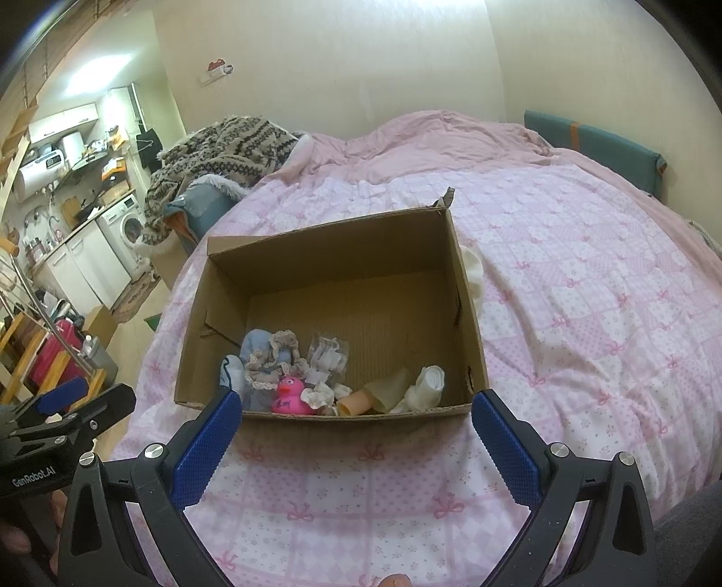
The open cardboard box at pixel x=324, y=252 appears at a camera distance of 0.306 m.
Of the pink quilt at pixel x=588, y=317 and pixel x=514, y=141, the camera is closer to the pink quilt at pixel x=588, y=317.
The vector from the open cardboard box at pixel x=324, y=252 to pixel x=330, y=90 has a length of 1.537 m.
Of the two, pixel x=330, y=90 and pixel x=597, y=329, the one nearest the camera is pixel x=597, y=329.
